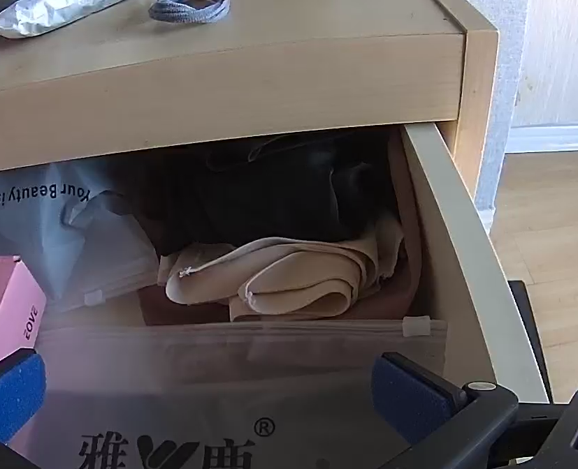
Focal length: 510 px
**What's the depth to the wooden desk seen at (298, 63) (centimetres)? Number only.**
22.1

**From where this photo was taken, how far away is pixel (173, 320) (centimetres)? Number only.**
26.5

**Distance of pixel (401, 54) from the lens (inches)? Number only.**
8.7

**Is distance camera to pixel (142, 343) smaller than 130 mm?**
No

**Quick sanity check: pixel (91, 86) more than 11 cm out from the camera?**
Yes

